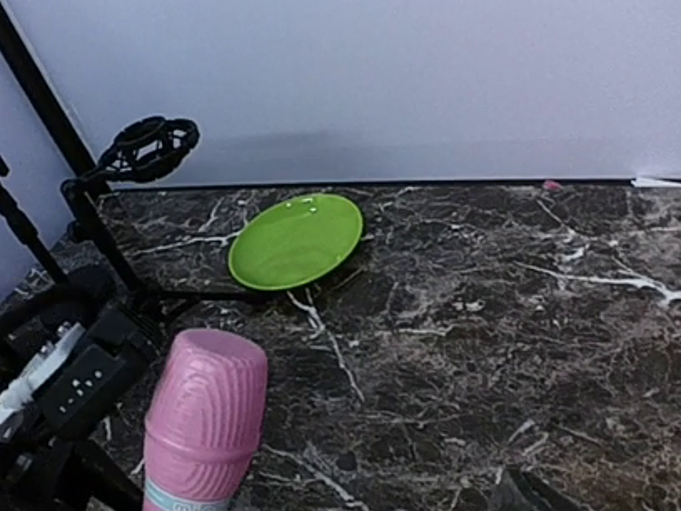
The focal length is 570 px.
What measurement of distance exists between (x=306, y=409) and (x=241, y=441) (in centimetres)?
26.3

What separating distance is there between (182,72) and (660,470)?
0.676 metres

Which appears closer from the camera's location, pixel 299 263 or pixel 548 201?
pixel 548 201

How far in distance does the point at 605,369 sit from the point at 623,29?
1.001 ft

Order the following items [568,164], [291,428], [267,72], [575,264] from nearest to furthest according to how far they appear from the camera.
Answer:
[291,428] < [575,264] < [568,164] < [267,72]

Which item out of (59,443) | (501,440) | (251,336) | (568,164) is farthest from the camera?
(568,164)

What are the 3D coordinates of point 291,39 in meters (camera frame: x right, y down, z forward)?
(-0.051, -0.241, 0.608)

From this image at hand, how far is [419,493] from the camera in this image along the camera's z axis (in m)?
0.375

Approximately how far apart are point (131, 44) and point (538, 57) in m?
0.514

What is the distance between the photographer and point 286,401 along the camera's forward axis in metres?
0.471

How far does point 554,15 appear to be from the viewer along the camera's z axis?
1.592 ft

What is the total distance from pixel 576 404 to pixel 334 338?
21.9 cm

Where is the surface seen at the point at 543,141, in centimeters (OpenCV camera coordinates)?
(21.9, -11.8, 58.0)

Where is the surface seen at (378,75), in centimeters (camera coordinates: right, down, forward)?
(4.4, -19.4, 60.4)

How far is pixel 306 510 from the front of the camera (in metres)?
0.388

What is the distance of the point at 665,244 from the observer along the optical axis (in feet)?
1.526

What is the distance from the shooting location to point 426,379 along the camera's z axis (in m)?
0.446

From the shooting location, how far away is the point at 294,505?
0.393 meters

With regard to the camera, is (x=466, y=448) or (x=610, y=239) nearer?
(x=466, y=448)

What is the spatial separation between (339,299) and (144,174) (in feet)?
0.708

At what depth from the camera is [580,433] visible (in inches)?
14.54

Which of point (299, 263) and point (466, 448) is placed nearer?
point (466, 448)

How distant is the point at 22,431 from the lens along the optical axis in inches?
7.49
